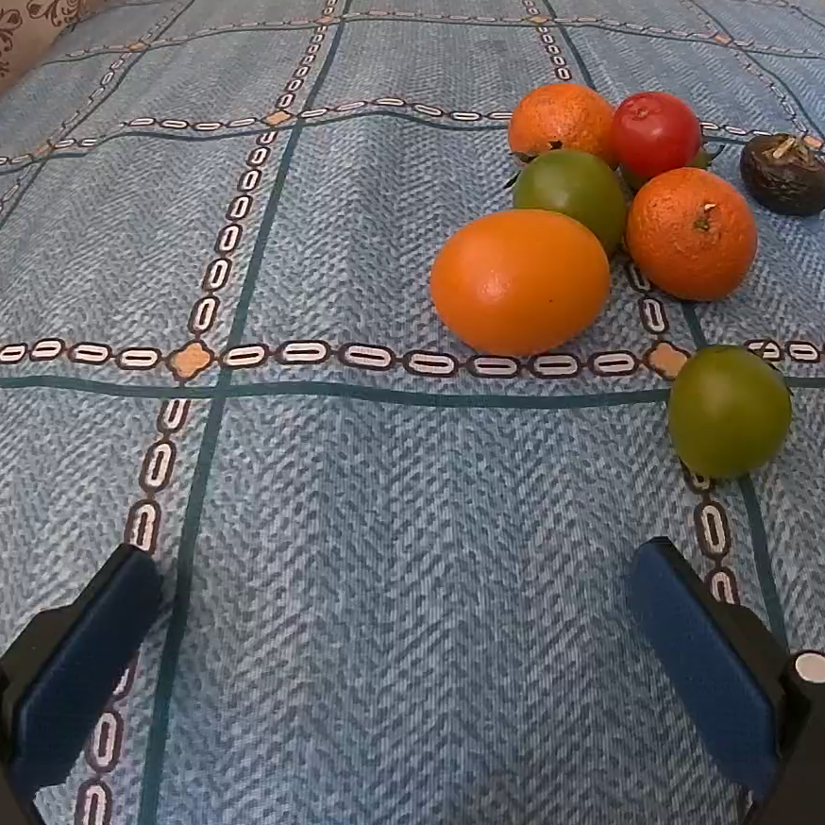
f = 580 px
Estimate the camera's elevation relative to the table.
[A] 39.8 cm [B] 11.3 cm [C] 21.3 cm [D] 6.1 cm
[B] 11.3 cm
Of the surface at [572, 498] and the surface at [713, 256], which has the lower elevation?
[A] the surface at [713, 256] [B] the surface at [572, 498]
[B] the surface at [572, 498]
